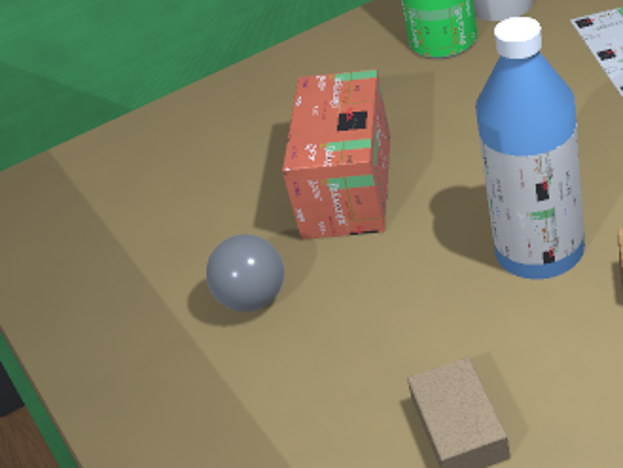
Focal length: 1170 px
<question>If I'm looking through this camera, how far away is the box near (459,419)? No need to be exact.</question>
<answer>approx. 74 centimeters</answer>
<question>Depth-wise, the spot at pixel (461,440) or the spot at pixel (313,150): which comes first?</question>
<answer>the spot at pixel (461,440)</answer>
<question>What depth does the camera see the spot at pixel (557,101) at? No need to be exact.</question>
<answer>approx. 76 centimeters</answer>
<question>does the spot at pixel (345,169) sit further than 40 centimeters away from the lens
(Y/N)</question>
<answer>Y</answer>
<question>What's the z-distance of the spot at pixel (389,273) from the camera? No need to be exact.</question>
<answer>approx. 89 centimeters</answer>
